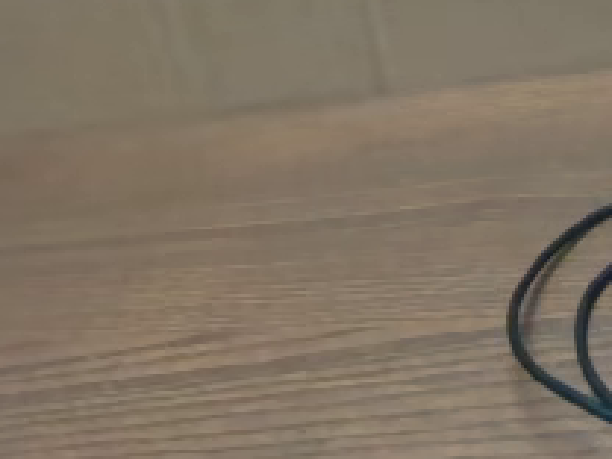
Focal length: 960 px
### i need the depth for point x=345, y=45
In cm, please. Digits only.
64.6

### Next, the distance between point x=266, y=69 and point x=98, y=183. In cm, please. Digits only.
13.9

### How far off is point x=266, y=69 from whoever took this picture? In cm, please. Digits only.
67.2

